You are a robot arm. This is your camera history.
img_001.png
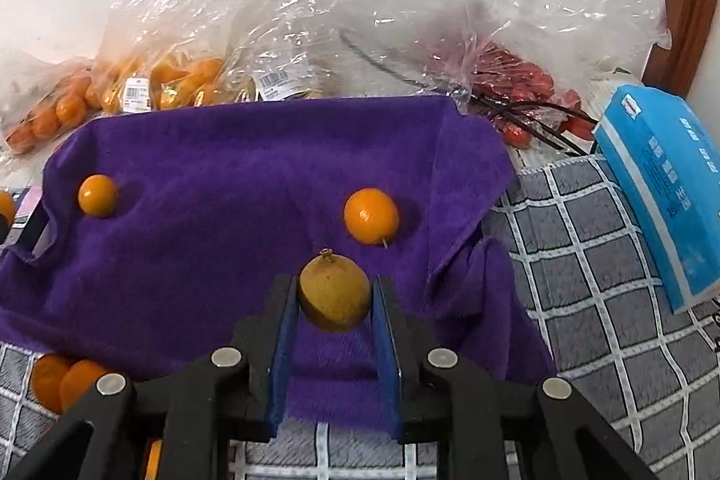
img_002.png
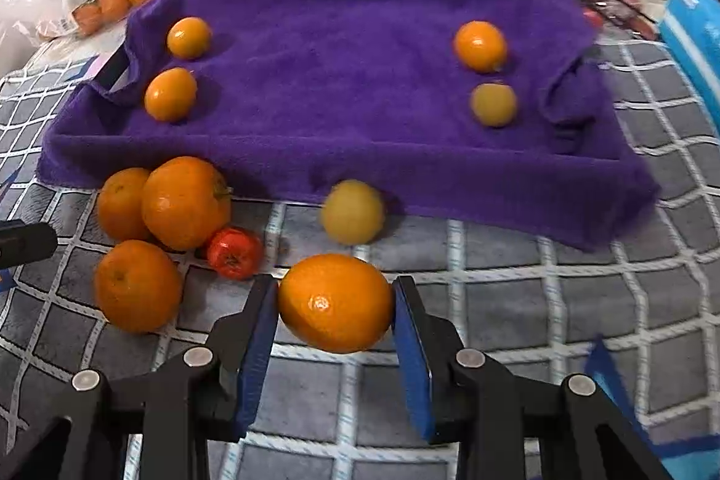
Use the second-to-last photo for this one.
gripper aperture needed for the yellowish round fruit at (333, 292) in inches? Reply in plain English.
Somewhere near 0.9 inches.

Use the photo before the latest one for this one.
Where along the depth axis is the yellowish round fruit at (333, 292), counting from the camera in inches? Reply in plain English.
Somewhere near 4.3 inches.

